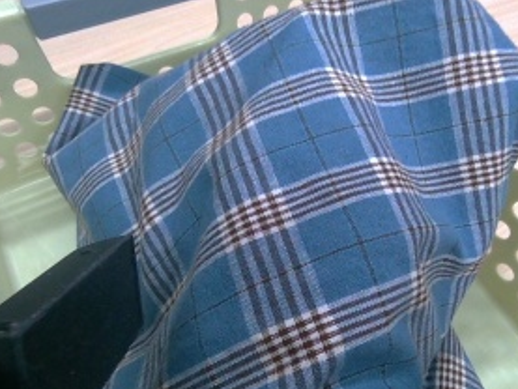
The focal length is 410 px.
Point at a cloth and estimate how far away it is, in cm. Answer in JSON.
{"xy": [313, 242], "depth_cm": 10.0}
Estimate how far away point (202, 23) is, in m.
0.290
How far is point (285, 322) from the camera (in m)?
0.093
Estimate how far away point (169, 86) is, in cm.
14.3
